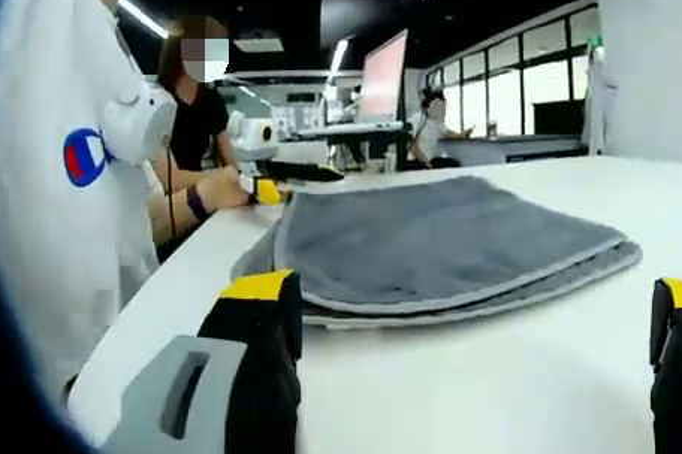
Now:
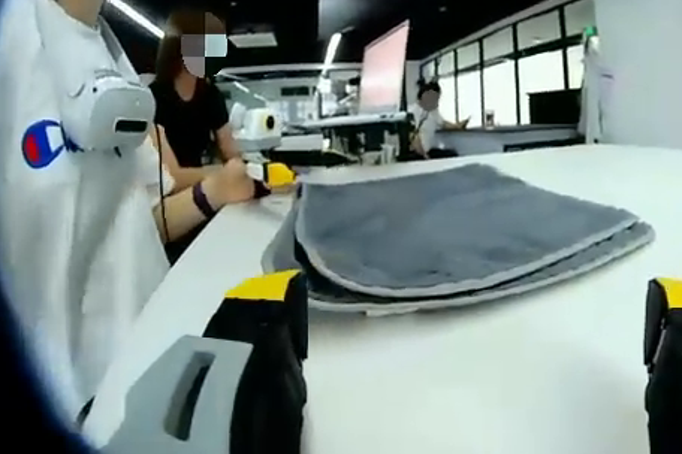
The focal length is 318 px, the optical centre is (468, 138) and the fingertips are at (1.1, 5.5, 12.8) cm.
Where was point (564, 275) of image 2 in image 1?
[537, 297]
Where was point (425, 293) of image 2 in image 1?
[386, 310]
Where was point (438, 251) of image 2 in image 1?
[412, 267]
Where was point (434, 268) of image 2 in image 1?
[398, 285]
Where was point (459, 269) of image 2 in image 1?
[426, 287]
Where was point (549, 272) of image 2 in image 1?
[521, 294]
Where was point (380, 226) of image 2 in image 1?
[358, 239]
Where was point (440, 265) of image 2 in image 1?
[408, 282]
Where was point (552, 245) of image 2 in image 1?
[528, 265]
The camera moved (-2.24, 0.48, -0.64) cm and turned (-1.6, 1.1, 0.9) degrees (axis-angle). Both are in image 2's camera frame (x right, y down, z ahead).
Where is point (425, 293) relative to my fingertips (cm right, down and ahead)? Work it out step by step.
In image 1: (386, 310)
Lens distortion: too large to triangulate
Depth by eye ≈ 16.4 cm
Right of the camera ≈ -2.5 cm
Down from the camera ≈ 8.8 cm
Offset = (right, down, depth) - fingertips = (-2.5, 8.8, 16.4) - (1.1, 5.5, 12.8) = (-3.6, 3.3, 3.6) cm
Between the fingers? no
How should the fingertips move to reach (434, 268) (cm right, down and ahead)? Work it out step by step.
In image 1: (398, 285)
Lens distortion: too large to triangulate
Depth by eye ≈ 19.6 cm
Right of the camera ≈ -2.3 cm
Down from the camera ≈ 8.5 cm
Offset = (right, down, depth) - fingertips = (-2.3, 8.5, 19.6) - (1.1, 5.5, 12.8) = (-3.4, 3.0, 6.8) cm
Between the fingers? no
